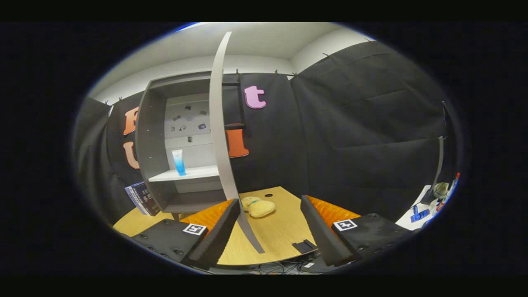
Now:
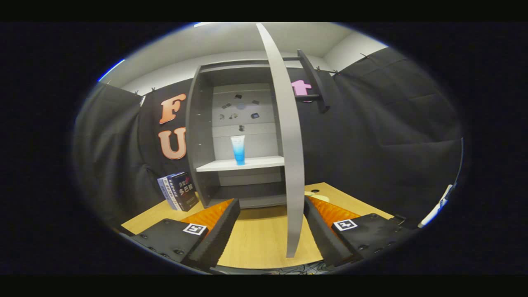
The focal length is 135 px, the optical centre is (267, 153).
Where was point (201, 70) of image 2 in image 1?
[151, 86]
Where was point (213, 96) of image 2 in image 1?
[165, 108]
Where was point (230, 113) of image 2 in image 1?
[180, 124]
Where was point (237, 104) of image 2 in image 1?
[186, 116]
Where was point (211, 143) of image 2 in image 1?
[165, 154]
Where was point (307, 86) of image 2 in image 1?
[260, 91]
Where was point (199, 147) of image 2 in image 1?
[149, 159]
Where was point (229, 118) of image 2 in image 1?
[178, 130]
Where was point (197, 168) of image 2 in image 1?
[149, 178]
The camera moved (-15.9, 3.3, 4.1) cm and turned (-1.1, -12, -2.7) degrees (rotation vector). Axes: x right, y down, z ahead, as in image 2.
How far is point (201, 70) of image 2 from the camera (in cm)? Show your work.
In image 1: (151, 86)
Lens distortion: too large to triangulate
Estimated depth: about 52.1 cm
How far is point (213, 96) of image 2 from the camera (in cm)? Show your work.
In image 1: (165, 108)
Lens distortion: too large to triangulate
Estimated depth: about 75.7 cm
